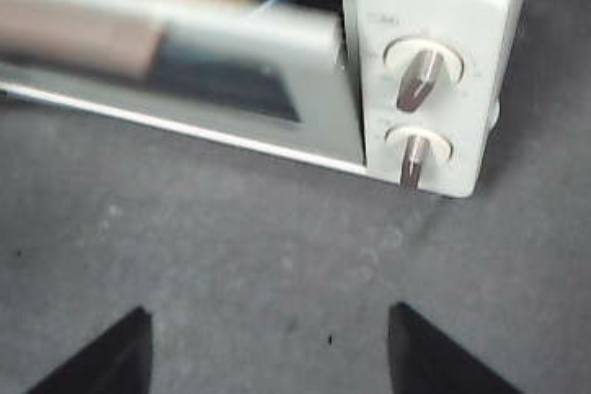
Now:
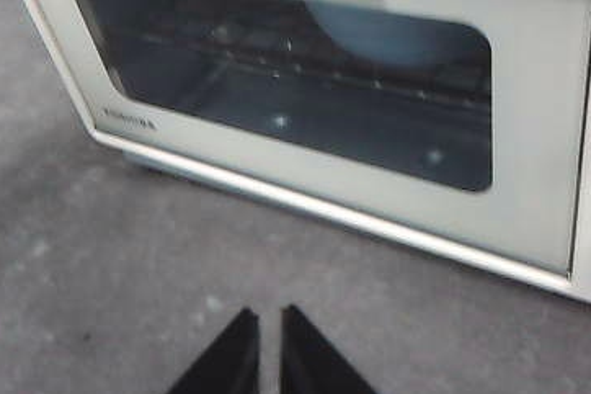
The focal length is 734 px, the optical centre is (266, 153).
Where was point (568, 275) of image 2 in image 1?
[365, 165]
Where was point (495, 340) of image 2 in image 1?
[322, 208]
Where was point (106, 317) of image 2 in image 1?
[30, 235]
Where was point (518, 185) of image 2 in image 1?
[320, 119]
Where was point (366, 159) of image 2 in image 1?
[216, 96]
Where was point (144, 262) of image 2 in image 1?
[50, 184]
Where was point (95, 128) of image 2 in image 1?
out of view
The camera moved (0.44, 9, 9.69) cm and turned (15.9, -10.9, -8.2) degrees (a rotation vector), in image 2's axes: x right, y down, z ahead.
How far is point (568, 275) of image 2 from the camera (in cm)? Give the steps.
Match in image 1: (365, 165)
Lens distortion: small
With the camera's turn undone = (365, 165) rotated by (-15.9, 10.9, 8.2) degrees = (503, 407)
Shift in y = 407 - 275 = 132 px
Pixels from centre = 407 - 153 = 254 px
Depth = (focal length × move down - pixels from centre × move ahead) / shift = (734 × 9 - 254 × 9.69) / 132 = (6606 - 2461.26) / 132 = 4144.74 / 132 = 31.4 cm
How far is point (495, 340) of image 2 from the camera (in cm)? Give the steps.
Match in image 1: (322, 208)
Lens distortion: small
With the camera's turn undone = (322, 208) rotated by (-15.9, 10.9, 8.2) degrees = (450, 448)
Shift in y = 448 - 340 = 108 px
Pixels from centre = 448 - 153 = 295 px
Depth = (focal length × move down - pixels from centre × move ahead) / shift = (734 × 9 - 295 × 9.69) / 108 = (6606 - 2858.55) / 108 = 3747.45 / 108 = 34.7 cm
